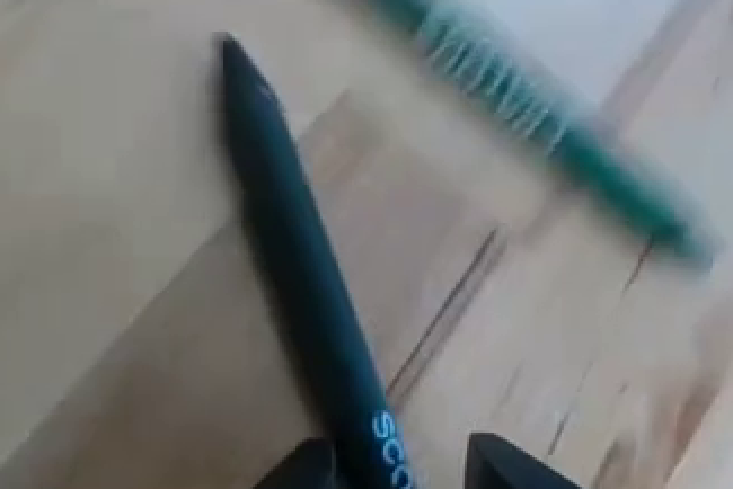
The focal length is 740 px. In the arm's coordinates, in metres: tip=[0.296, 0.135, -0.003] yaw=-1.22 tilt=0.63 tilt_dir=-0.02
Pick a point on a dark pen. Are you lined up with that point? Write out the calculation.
Dark pen: pixel (314, 294)
Where the gripper would land if lowered straight down: (395, 466)
Offset right in the picture ≈ -0.013 m
Offset up in the picture ≈ 0.026 m
Picture right, in the arm's axes = (cos(yaw), sin(yaw)) = (cos(-1.22), sin(-1.22)) = (0.344, -0.939)
Picture up, in the arm's axes = (-sin(yaw), cos(yaw)) = (0.939, 0.344)
Move = offset right · picture right + offset up · picture up = -0.013 · (0.344, -0.939) + 0.026 · (0.939, 0.344) = (0.020, 0.021) m
Goal = tip + move = (0.296, 0.135) + (0.020, 0.021) = (0.316, 0.156) m
Length of the move = √(0.020² + 0.021²) = 0.029 m
Lined up (within 0.02 m)? 0.029 ≥ 0.02, so no
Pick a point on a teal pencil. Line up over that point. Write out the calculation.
Teal pencil: pixel (517, 102)
Where the gripper would land if lowered straight down: (395, 466)
Offset right in the picture ≈ 0.028 m
Offset up in the picture ≈ 0.068 m
Picture right, in the arm's axes = (cos(yaw), sin(yaw)) = (cos(-1.22), sin(-1.22)) = (0.344, -0.939)
Picture up, in the arm's axes = (-sin(yaw), cos(yaw)) = (0.939, 0.344)
Move = offset right · picture right + offset up · picture up = 0.028 · (0.344, -0.939) + 0.068 · (0.939, 0.344) = (0.073, -0.003) m
Goal = tip + move = (0.296, 0.135) + (0.073, -0.003) = (0.369, 0.132) m
Length of the move = √(0.073² + (-0.003)²) = 0.073 m
Lined up already (within 0.02 m)? 0.073 ≥ 0.02, so no
